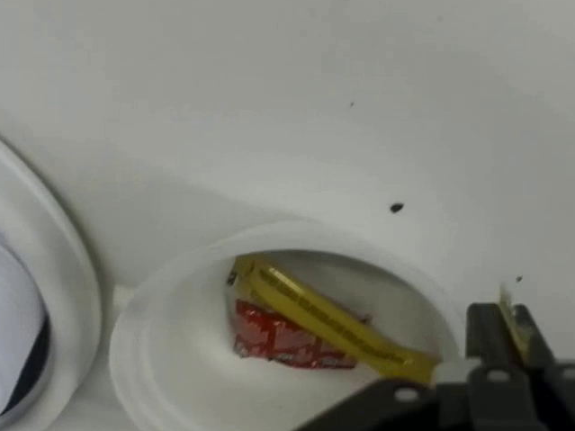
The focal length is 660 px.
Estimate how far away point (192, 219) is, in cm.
29.7
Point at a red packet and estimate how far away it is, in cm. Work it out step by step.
Pixel: (280, 337)
Edges: (231, 323), (337, 368)
Apparent size = √((337 - 231)² + (368 - 323)²) = 115 px
Actual size ≈ 5.8 cm
Depth = focal length · actual size / apparent size = 660 · 5.8 / 115 = 33.3 cm
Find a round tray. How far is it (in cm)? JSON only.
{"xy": [63, 270], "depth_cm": 27.7}
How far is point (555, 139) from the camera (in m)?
0.285
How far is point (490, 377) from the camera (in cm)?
12.7
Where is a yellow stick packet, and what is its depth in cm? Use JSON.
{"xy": [325, 318], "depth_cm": 30.2}
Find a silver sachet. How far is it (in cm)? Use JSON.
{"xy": [516, 324], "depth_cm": 15.3}
